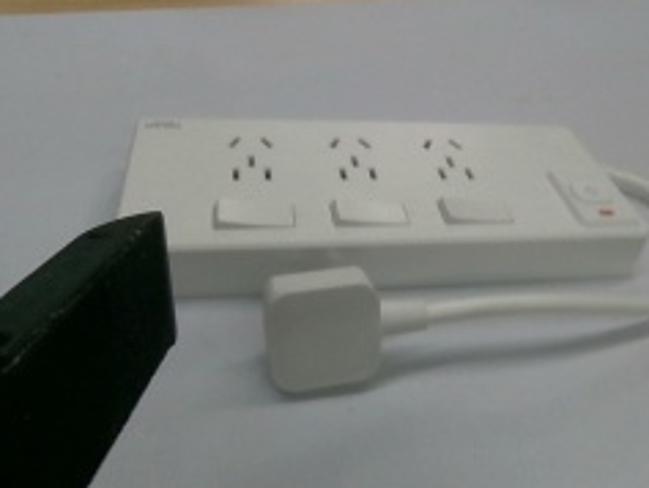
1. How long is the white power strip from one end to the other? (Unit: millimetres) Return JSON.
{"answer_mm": 209}
